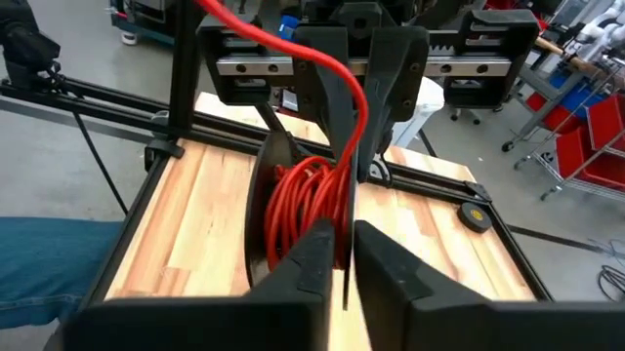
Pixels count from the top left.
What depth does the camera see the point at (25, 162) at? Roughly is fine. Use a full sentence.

Seen from the camera, the point at (25, 162) lies at a depth of 128 centimetres.

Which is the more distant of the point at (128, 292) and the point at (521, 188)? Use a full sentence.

In terms of distance to the camera, between the point at (128, 292) and the point at (521, 188) the larger belongs to the point at (521, 188).

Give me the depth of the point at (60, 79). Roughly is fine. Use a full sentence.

From the viewpoint of this photo, the point at (60, 79) is 55 centimetres away.

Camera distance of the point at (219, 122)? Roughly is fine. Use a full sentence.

The distance between the lens and the point at (219, 122) is 64 centimetres.

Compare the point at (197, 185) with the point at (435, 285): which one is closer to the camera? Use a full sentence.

For the point at (197, 185) versus the point at (435, 285), closer to the camera is the point at (435, 285).

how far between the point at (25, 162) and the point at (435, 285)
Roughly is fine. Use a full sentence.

The real-world distance between the point at (25, 162) and the point at (435, 285) is approximately 171 centimetres.

